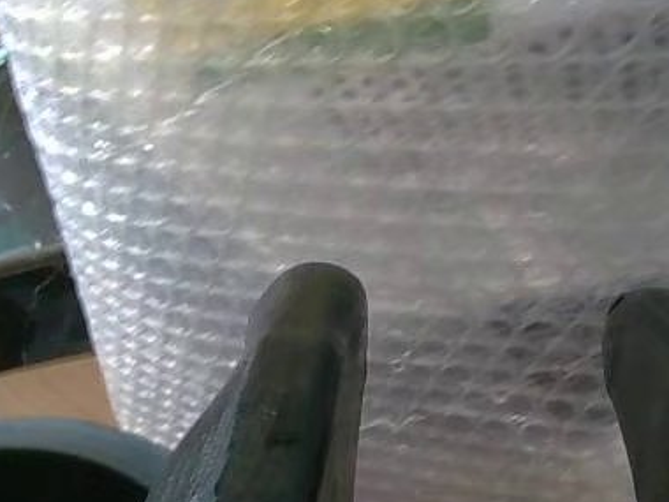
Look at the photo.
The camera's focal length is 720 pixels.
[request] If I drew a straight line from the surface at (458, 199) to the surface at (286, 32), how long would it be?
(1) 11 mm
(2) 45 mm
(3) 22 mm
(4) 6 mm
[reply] (2)
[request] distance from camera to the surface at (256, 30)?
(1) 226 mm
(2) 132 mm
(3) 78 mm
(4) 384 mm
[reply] (2)
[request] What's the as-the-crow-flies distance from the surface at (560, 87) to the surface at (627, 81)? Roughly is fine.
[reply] 11 mm
